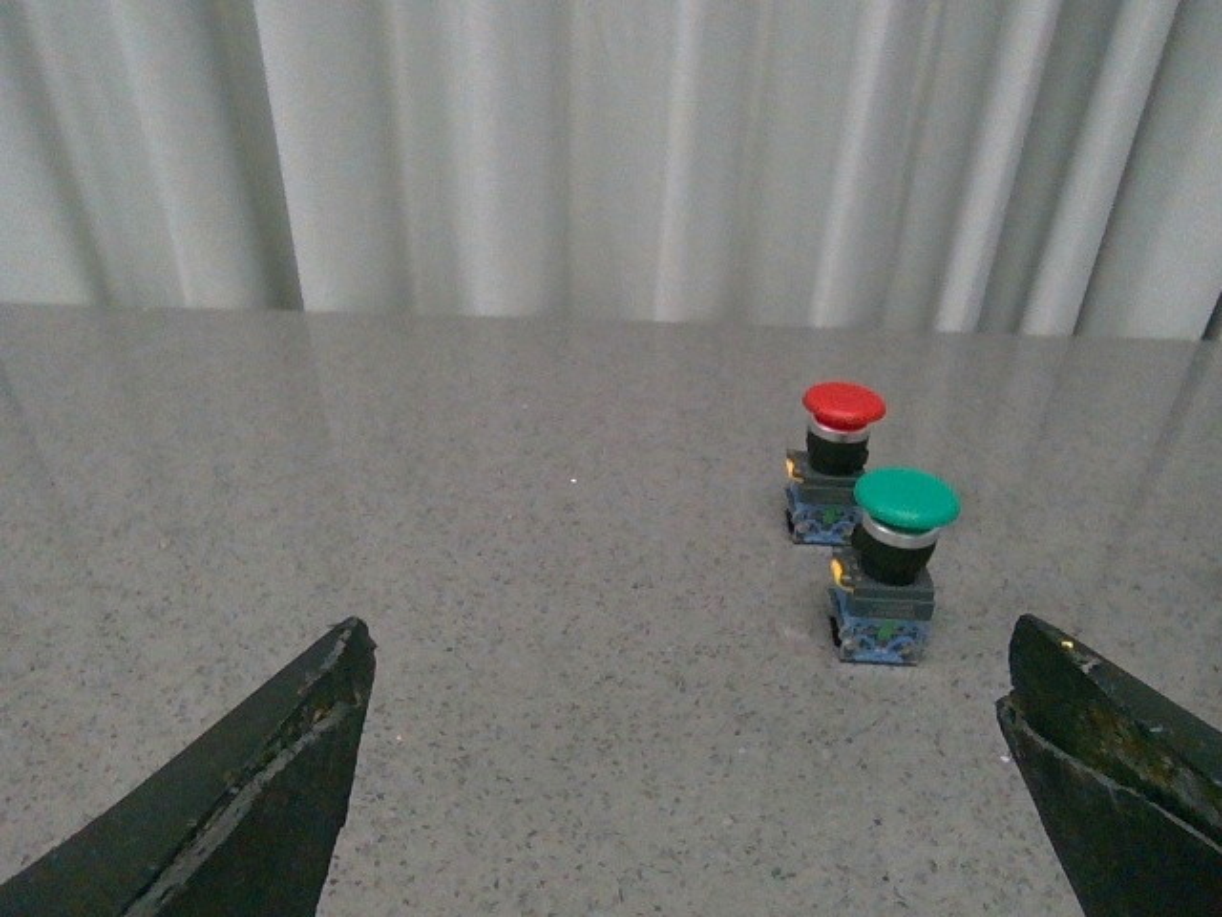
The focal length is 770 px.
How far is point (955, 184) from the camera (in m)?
0.64
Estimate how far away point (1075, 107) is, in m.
0.61
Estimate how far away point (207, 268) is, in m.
0.66
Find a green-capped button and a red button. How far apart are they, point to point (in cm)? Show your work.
Green-capped button: at (902, 497), depth ≈ 27.1 cm
Red button: at (842, 405), depth ≈ 35.0 cm
Gap in the image plane ≈ 3.9 cm
Depth gap = 35.0 - 27.1 = 7.9 cm
Straight-line distance = √(gap in the image plane² + depth gap²) = √(3.9² + 7.9²) = 8.8 cm
